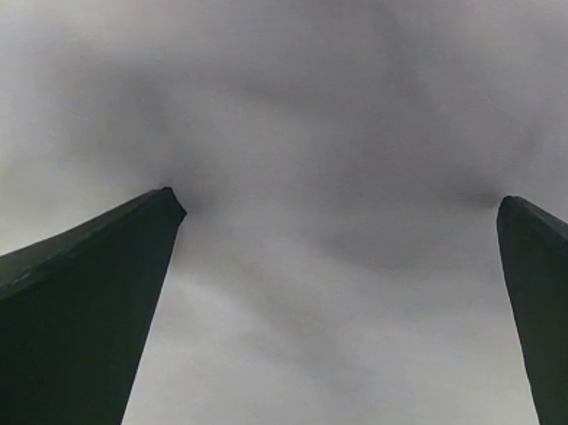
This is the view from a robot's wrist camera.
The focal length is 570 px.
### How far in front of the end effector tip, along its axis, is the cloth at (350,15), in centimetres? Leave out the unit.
2.5

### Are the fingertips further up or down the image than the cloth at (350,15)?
Down

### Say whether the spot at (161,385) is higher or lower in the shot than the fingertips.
Lower

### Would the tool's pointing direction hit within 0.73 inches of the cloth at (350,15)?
No

